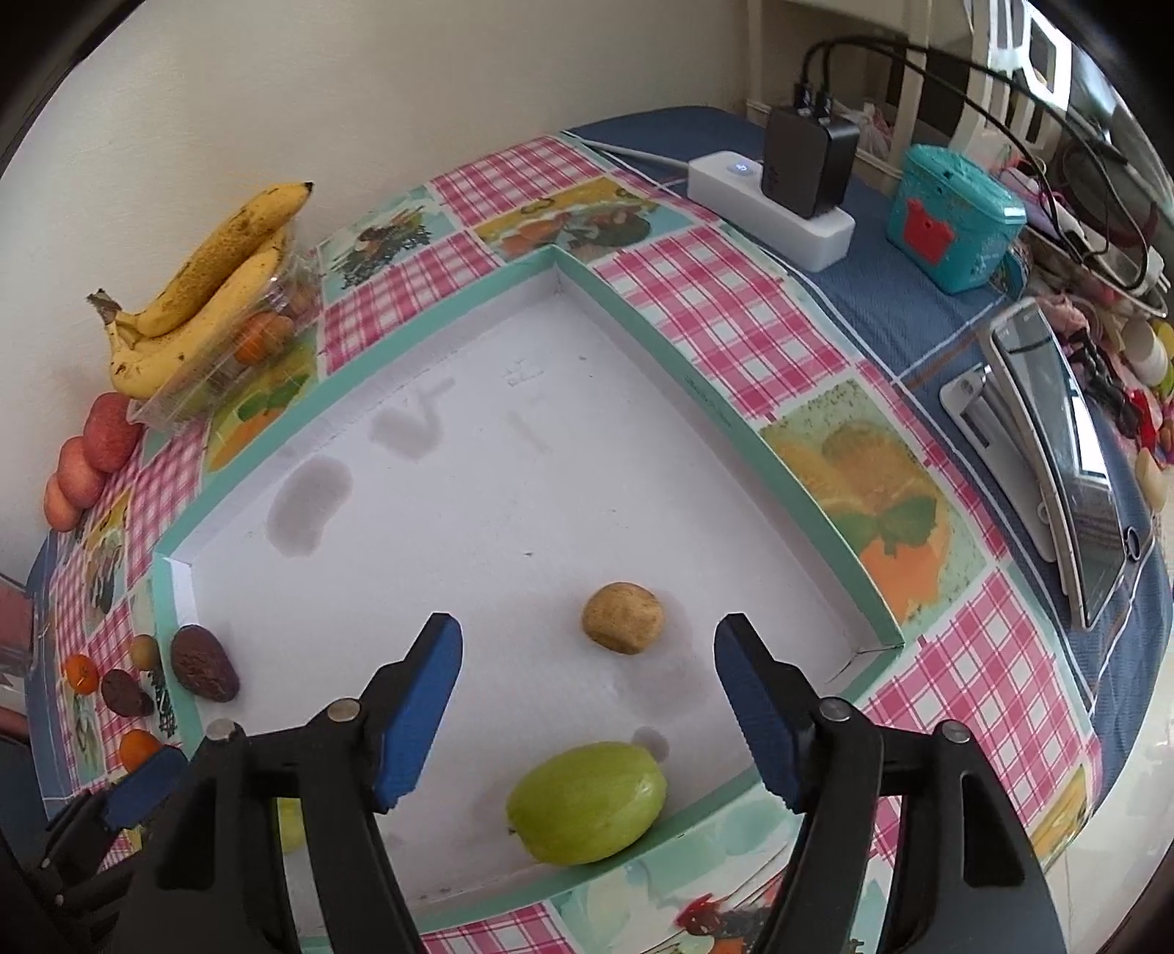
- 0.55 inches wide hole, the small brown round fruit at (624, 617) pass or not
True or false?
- false
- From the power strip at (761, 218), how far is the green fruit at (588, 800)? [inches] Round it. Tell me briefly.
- 12 inches
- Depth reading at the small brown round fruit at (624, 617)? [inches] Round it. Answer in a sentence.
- I'd estimate 5 inches.
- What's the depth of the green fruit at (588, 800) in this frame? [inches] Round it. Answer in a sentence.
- It's roughly 4 inches from the lens.
